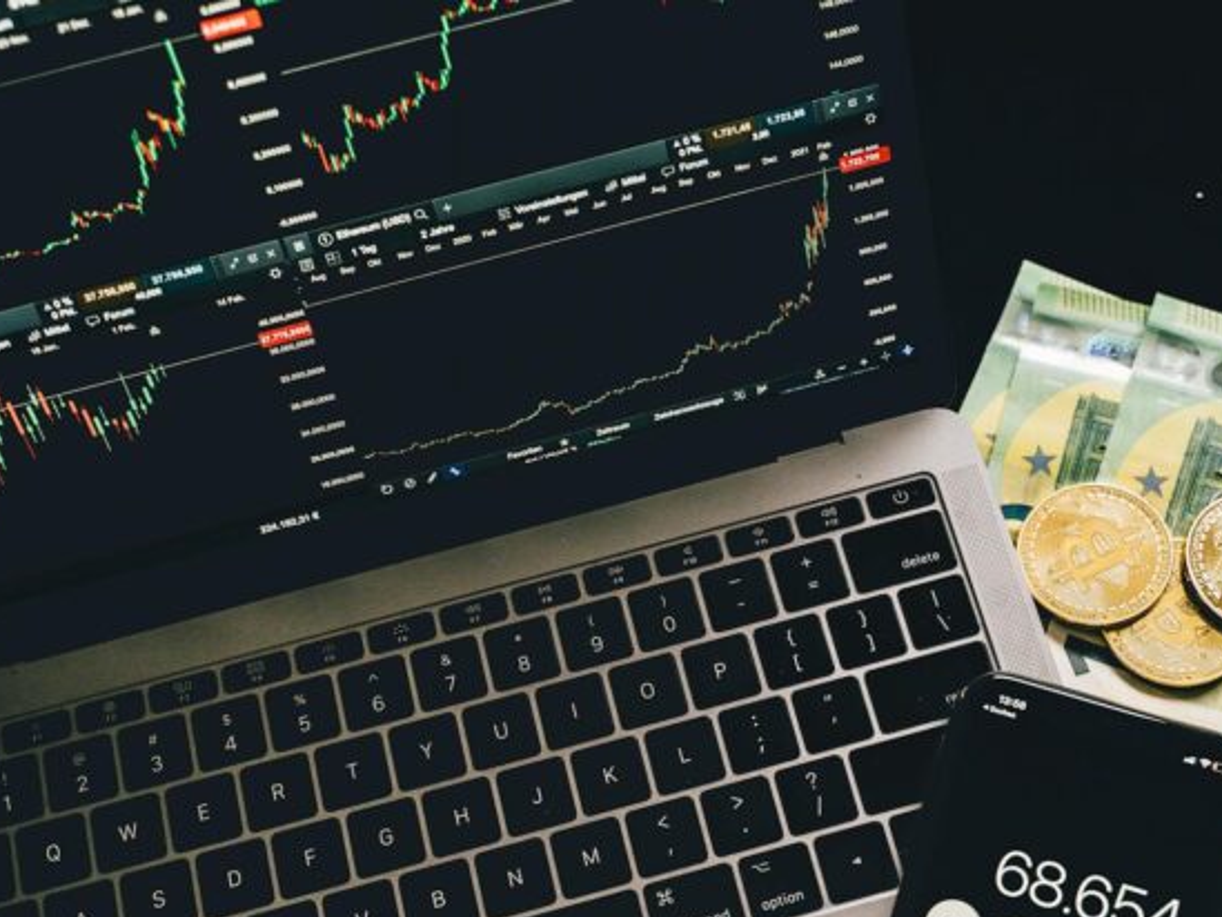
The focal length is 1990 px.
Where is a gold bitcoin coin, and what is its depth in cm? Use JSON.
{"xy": [1096, 555], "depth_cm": 50.5}
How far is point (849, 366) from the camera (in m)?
0.47
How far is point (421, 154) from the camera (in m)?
0.42
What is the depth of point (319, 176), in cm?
42.0
